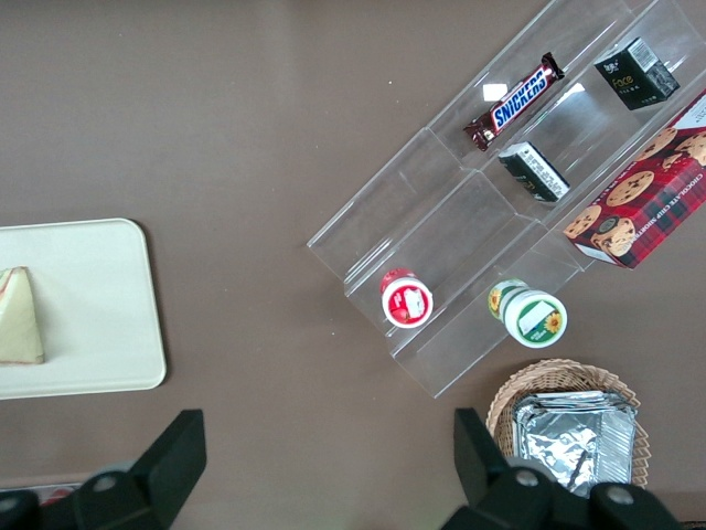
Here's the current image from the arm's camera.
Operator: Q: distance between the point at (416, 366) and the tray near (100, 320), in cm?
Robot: Approximately 46.8 centimeters.
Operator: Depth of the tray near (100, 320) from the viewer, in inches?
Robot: The depth is 25.5 inches.
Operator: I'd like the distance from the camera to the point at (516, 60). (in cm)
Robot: Maybe 57.0 centimeters.
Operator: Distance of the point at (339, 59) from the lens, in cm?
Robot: The camera is 57.7 centimeters from the point at (339, 59).
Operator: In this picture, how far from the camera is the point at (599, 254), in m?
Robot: Roughly 0.446 meters from the viewpoint.
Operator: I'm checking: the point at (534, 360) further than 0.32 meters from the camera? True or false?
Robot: true
